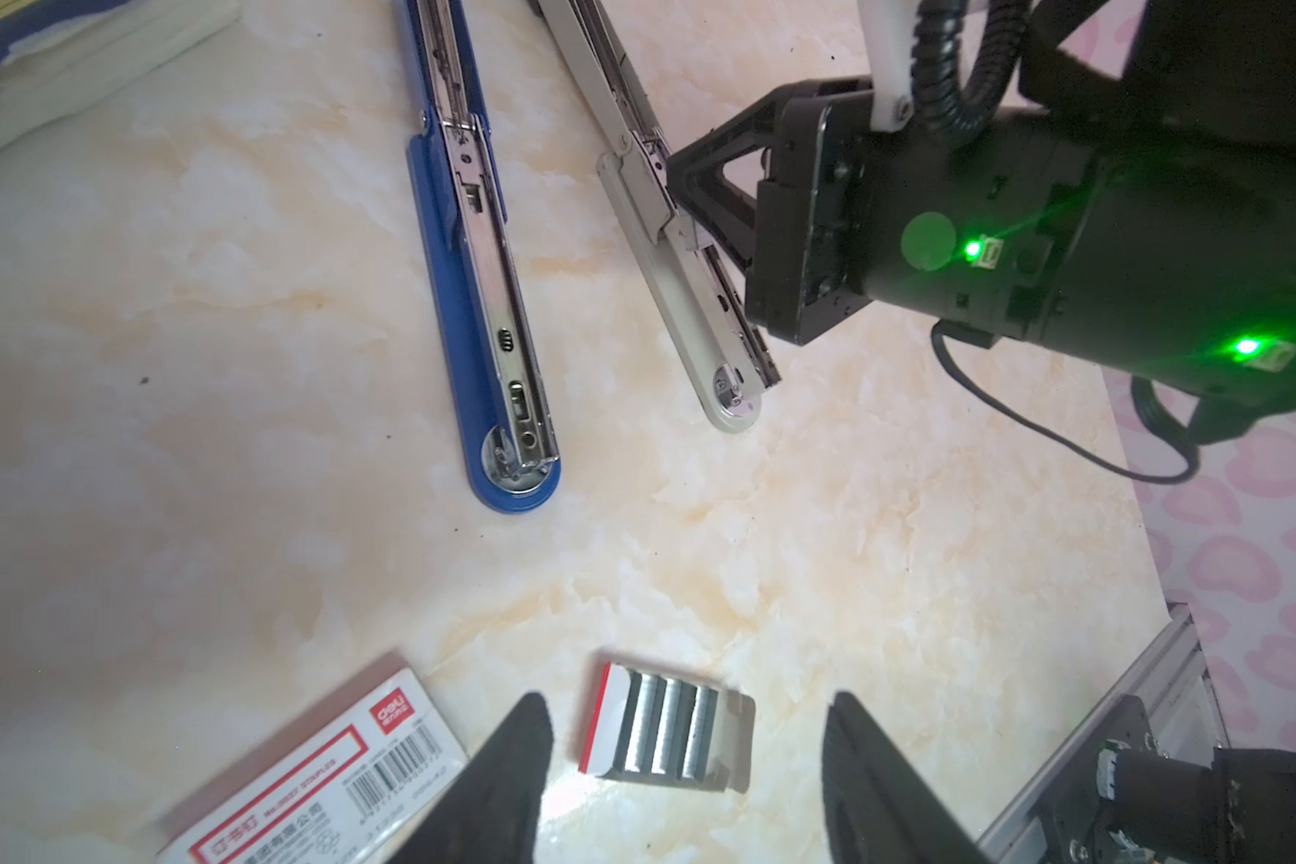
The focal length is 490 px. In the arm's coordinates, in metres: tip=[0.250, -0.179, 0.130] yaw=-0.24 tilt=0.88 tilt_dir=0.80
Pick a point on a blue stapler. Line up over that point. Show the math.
Blue stapler: at (495, 379)
Where the gripper would land: (515, 649)
Offset right in the picture ≈ -0.021 m
Offset up in the picture ≈ 0.095 m
Picture right, in the arm's axes = (cos(yaw), sin(yaw)) = (cos(-0.24), sin(-0.24)) = (0.971, -0.238)
Picture up, in the arm's axes = (-sin(yaw), cos(yaw)) = (0.238, 0.971)
Move = offset right · picture right + offset up · picture up = -0.021 · (0.971, -0.238) + 0.095 · (0.238, 0.971) = (0.002, 0.097) m
Goal = tip + move = (0.250, -0.179) + (0.002, 0.097) = (0.252, -0.082) m
Length of the move = √(0.002² + 0.097²) = 0.097 m
Lined up before the move (within 0.02 m)? 0.097 ≥ 0.02, so no
